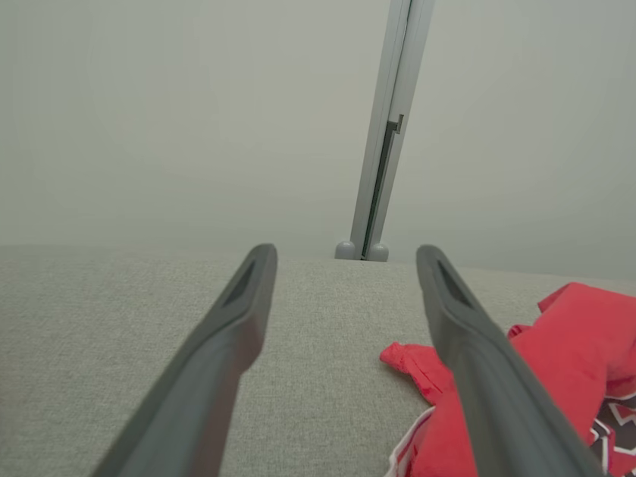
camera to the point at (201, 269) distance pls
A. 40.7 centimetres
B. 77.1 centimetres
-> A.
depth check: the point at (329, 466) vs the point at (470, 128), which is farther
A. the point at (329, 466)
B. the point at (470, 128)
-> B.
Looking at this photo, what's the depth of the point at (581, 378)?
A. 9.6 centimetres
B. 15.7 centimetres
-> B.
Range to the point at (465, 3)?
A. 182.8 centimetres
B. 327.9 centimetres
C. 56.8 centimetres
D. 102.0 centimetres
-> C.
